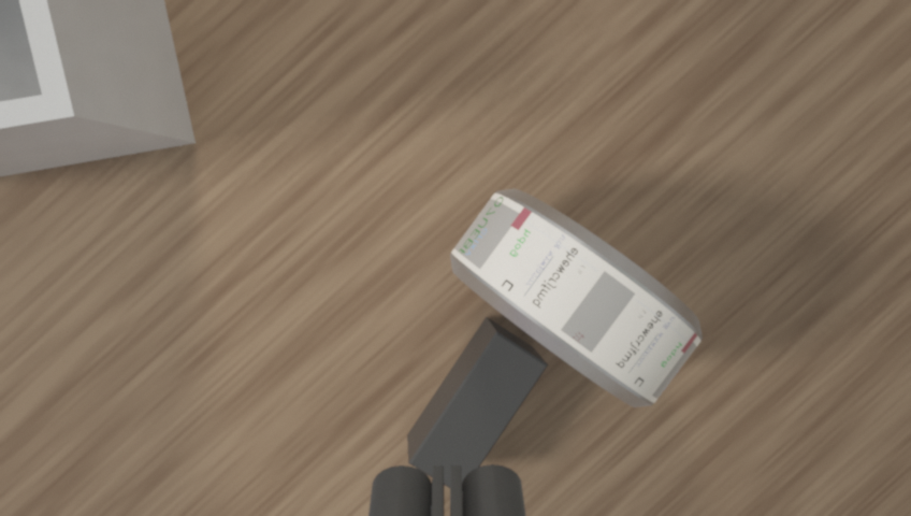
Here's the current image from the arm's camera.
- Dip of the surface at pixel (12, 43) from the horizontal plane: 0 deg
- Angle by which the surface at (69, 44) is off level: 90 deg
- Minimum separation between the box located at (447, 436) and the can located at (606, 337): 0.8 centimetres
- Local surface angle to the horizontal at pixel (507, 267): 45 deg
